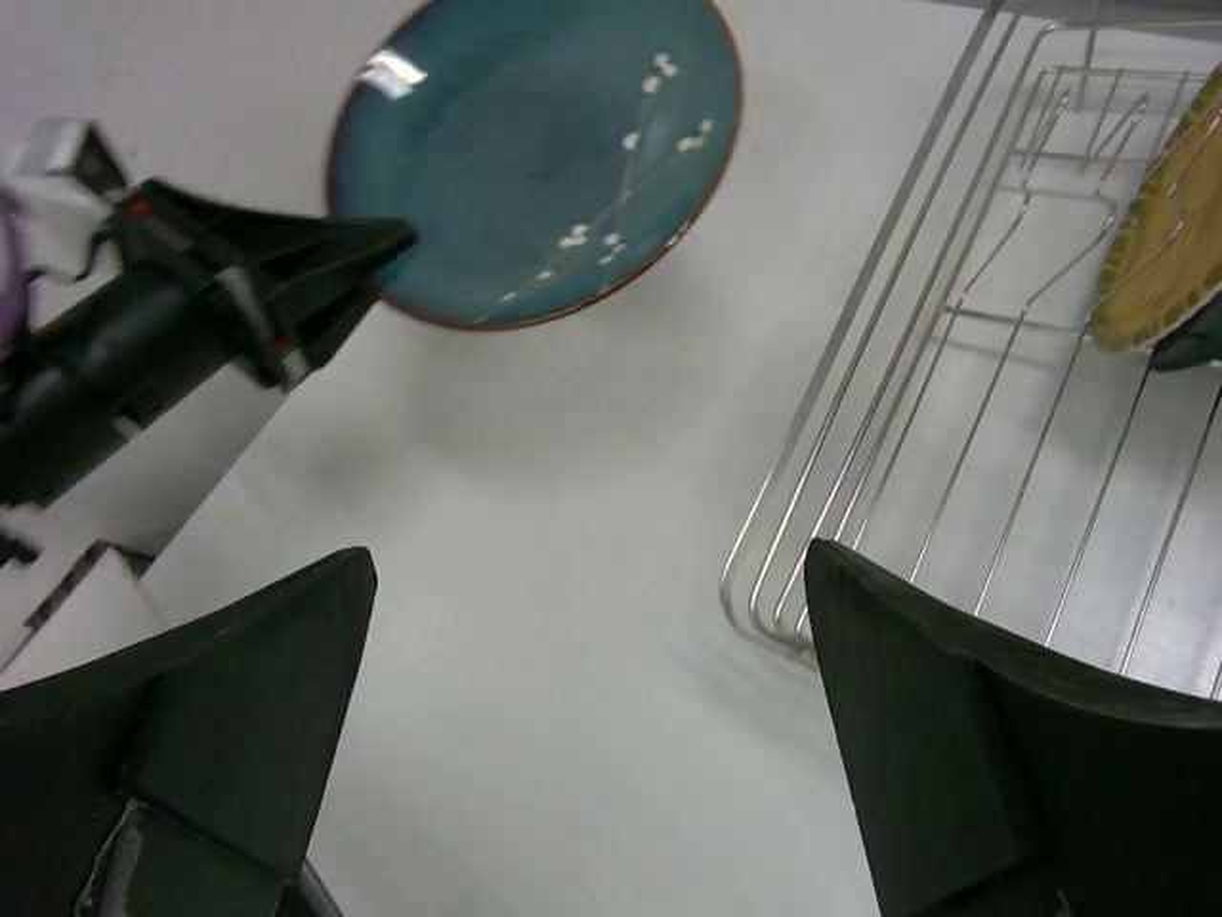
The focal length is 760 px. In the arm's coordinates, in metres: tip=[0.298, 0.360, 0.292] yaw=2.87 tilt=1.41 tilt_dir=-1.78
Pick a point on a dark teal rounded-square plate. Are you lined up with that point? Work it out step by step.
Dark teal rounded-square plate: pixel (548, 138)
Where the gripper would land if lowered vertically: (818, 758)
Gap right in the image ≈ -0.057 m
Gap up in the image ≈ 0.254 m
Image right, in the arm's axes = (cos(yaw), sin(yaw)) = (cos(2.87), sin(2.87)) = (-0.963, 0.268)
Image up, in the arm's axes = (-sin(yaw), cos(yaw)) = (-0.268, -0.963)
Move = gap right × image right + gap up × image up = -0.057 × (-0.963, 0.268) + 0.254 × (-0.268, -0.963) = (-0.013, -0.260) m
New position = tip + move = (0.298, 0.360) + (-0.013, -0.260) = (0.285, 0.100) m
Length of the move = √((-0.013)² + (-0.260)²) = 0.260 m
Lined up (within 0.02 m)? 0.260 ≥ 0.02, so no
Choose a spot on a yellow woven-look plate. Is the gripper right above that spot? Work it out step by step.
Yellow woven-look plate: pixel (1159, 276)
Where the gripper would land if lowered vertically: (818, 758)
Gap right in the image ≈ 0.178 m
Gap up in the image ≈ 0.161 m
Image right, in the arm's axes = (cos(yaw), sin(yaw)) = (cos(2.87), sin(2.87)) = (-0.963, 0.268)
Image up, in the arm's axes = (-sin(yaw), cos(yaw)) = (-0.268, -0.963)
Move = gap right × image right + gap up × image up = 0.178 × (-0.963, 0.268) + 0.161 × (-0.268, -0.963) = (-0.215, -0.107) m
New position = tip + move = (0.298, 0.360) + (-0.215, -0.107) = (0.083, 0.253) m
Length of the move = √((-0.215)² + (-0.107)²) = 0.240 m
Lined up (within 0.02 m)? 0.240 ≥ 0.02, so no
